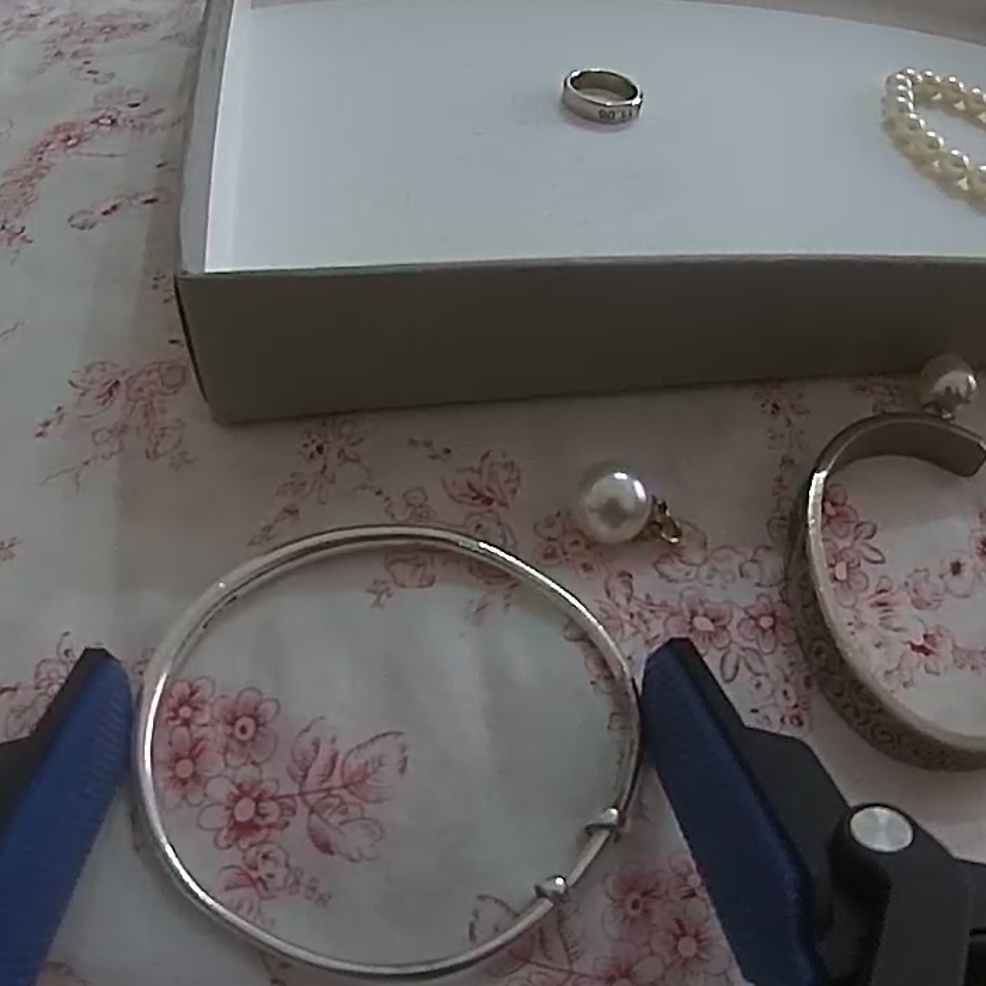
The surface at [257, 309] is 30 millimetres above the tabletop.
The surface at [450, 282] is 33 millimetres above the tabletop.
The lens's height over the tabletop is 120 millimetres.
